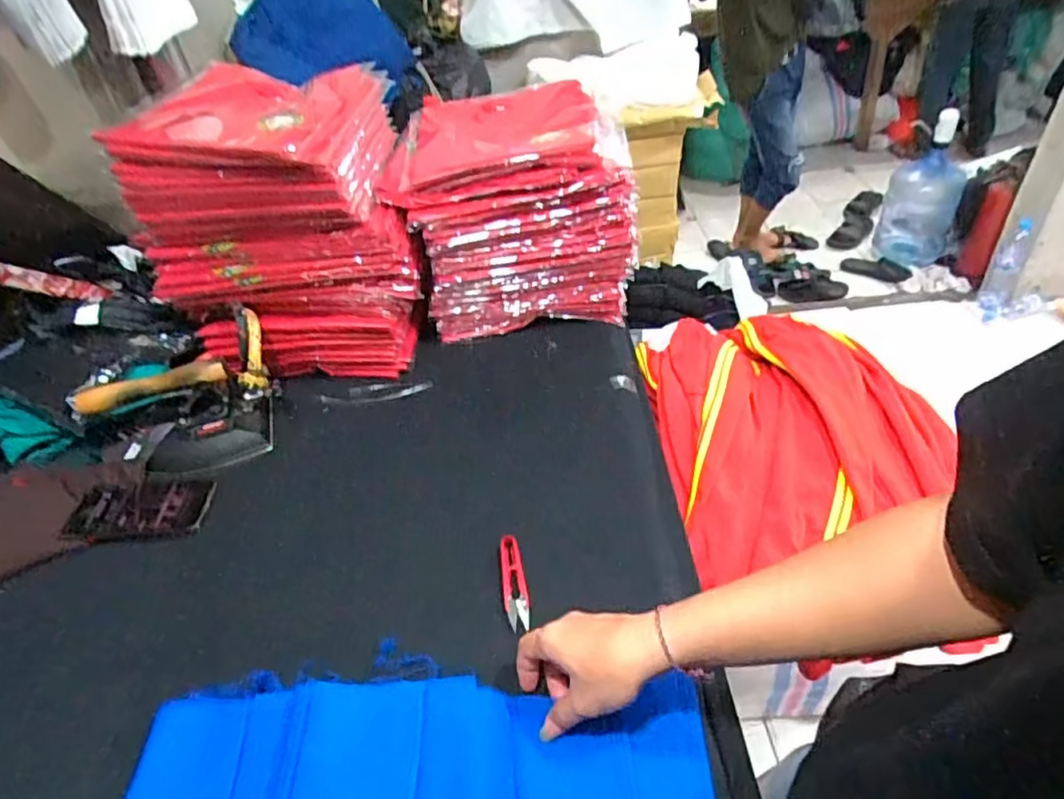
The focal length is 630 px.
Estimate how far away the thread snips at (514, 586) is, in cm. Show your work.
Endpoints: (506, 535), (521, 636)
Real size ≈ 10.4 cm
Apparent size = √((521 − 506)² + (636 − 535)²) = 102 px
Depth = focal length × real size / apparent size = 630 × 10.4 / 102 = 64.2 cm
